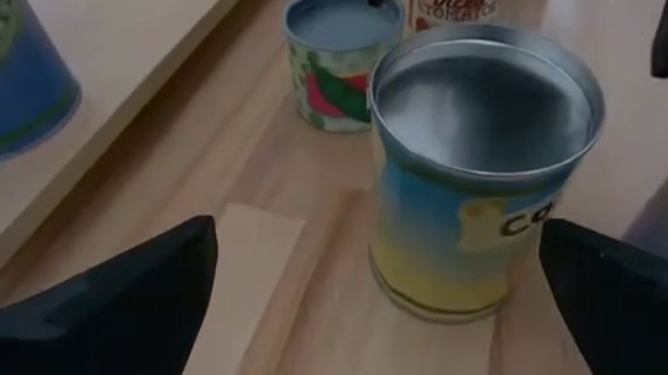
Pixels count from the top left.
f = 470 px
Q1. How far away from the viewer does point column 268, row 228 sit (centimeters)?
A1. 23.3

Q2. Camera-to-point column 580, row 119 range (centimeters)?
A2. 13.7

Q3. Report the point-to-point distance between point column 6, row 164 and point column 548, row 151. (Unit: centimeters)
A3. 21.8

Q4. i need the depth for point column 174, row 196
(Unit: centimeters)
A4. 24.9

